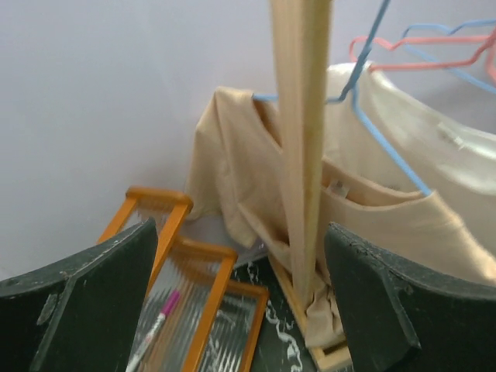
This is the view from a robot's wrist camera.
**Question:** gripper pushed 5.1cm where it points... still short of the pink marker?
a. No
b. Yes
**Answer:** b.

**Question:** How far apart sideways are the gripper tips and the pink marker, and in what direction?
a. right 10.8cm
b. left 10.8cm
**Answer:** b.

**Question:** In order to align with the beige shirt at (235, 181), should the arm translate left or right?
a. right
b. left
**Answer:** b.

**Question:** Would a 40cm advance of the TCP along its approach vector fall short of the beige shirt at (235, 181)?
a. Yes
b. No
**Answer:** b.

